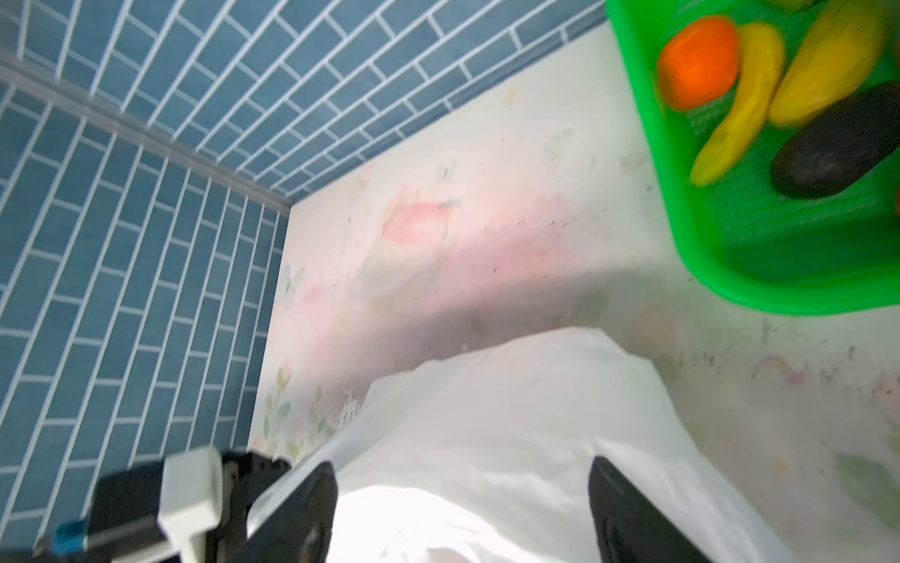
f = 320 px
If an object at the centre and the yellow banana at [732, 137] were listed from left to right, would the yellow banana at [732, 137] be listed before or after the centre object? After
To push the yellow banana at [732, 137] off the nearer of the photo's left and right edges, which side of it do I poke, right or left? Left
